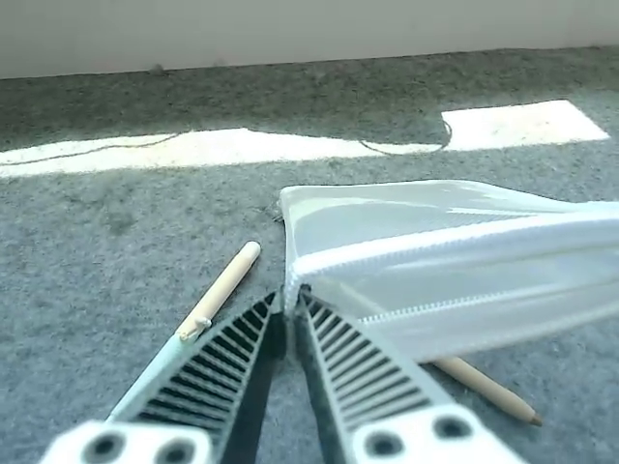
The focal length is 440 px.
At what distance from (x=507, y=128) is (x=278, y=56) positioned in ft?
0.786

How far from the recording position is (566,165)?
0.370 meters

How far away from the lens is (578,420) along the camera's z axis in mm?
229

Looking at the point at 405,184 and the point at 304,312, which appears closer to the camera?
the point at 304,312

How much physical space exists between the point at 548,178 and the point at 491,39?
206 millimetres

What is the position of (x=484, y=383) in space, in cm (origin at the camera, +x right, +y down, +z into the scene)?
(9.3, 8.2, 23.4)

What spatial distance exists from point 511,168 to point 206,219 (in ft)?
0.823

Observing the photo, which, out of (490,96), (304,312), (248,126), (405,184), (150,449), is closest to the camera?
(150,449)

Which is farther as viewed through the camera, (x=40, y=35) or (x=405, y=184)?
(x=40, y=35)

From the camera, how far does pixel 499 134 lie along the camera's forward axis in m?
0.396

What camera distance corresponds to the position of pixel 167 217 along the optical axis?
0.314 m

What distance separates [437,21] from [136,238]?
372 millimetres

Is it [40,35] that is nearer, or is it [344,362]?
[344,362]

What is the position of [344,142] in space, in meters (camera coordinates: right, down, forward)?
(0.031, -0.076, 0.381)

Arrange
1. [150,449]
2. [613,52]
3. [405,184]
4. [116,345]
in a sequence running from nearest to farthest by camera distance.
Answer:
[150,449], [116,345], [405,184], [613,52]

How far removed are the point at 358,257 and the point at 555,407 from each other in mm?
177

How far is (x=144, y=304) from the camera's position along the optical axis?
26.6cm

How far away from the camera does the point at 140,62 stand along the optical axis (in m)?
0.447

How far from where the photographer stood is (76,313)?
260 mm

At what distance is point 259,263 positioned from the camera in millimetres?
290

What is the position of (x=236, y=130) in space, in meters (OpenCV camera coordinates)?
(-0.064, -0.087, 0.386)

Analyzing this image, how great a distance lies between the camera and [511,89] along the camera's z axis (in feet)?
1.469

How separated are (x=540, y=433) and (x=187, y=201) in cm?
26.4
